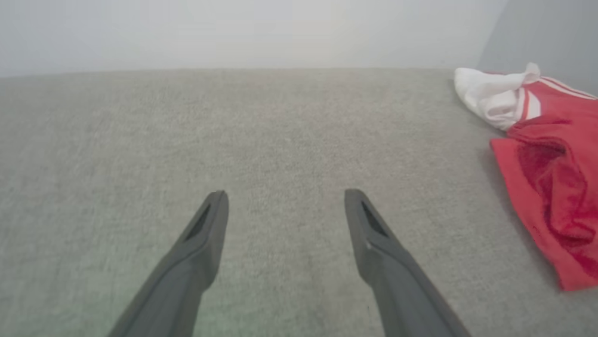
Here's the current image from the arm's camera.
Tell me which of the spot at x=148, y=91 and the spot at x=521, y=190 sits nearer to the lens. The spot at x=521, y=190
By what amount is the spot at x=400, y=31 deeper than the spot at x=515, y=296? 38.3 cm
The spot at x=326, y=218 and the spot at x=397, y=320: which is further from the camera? The spot at x=326, y=218
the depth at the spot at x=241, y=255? 14.1 cm
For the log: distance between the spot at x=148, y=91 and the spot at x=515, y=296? 29.0 cm
